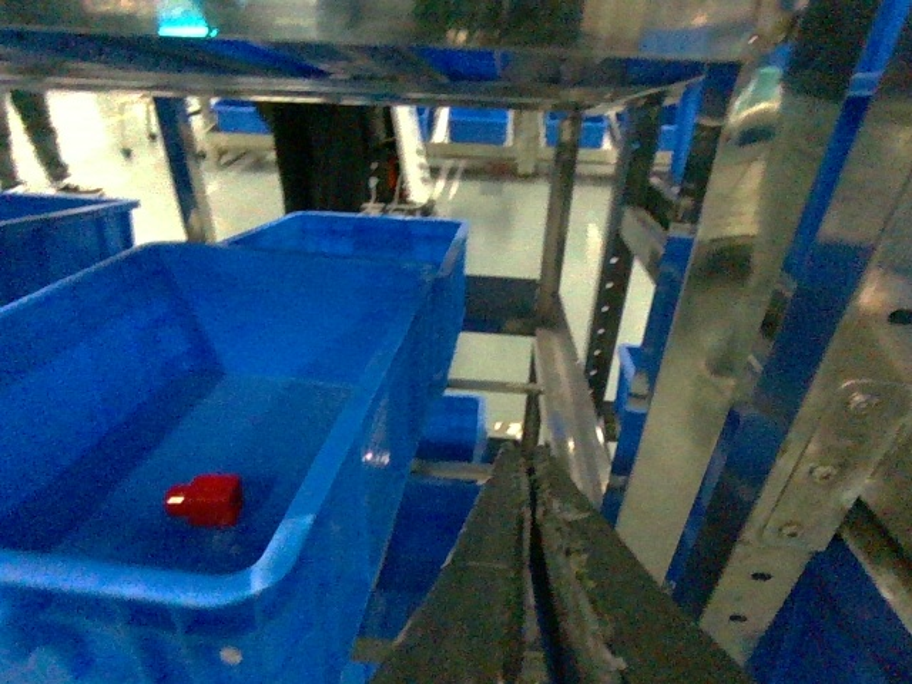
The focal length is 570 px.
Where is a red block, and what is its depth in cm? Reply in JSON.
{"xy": [204, 502], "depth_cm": 46.9}
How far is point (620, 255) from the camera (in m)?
0.968
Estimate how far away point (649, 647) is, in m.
0.059
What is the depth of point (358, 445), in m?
0.344
